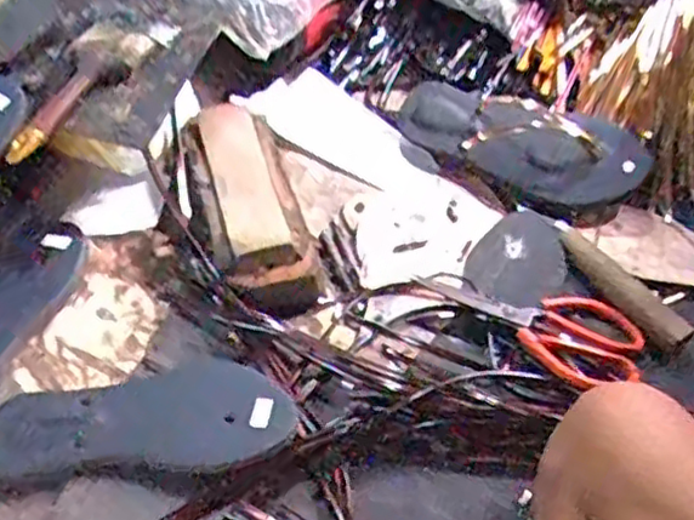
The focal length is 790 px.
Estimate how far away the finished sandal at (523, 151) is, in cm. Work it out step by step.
Edges: (399, 108), (639, 188)
Real size ≈ 25.4 cm
Apparent size = √((639 − 399)² + (188 − 108)²) = 253 px
Distance from the camera = focal length × real size ÷ apparent size = 790 × 25.4 ÷ 253 = 79.3 cm
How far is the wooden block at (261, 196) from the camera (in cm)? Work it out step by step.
Edges: (203, 110), (291, 317)
Real size ≈ 20.6 cm
Apparent size = √((291 − 203)² + (317 − 110)²) = 225 px
Distance from the camera = focal length × real size ÷ apparent size = 790 × 20.6 ÷ 225 = 72.3 cm
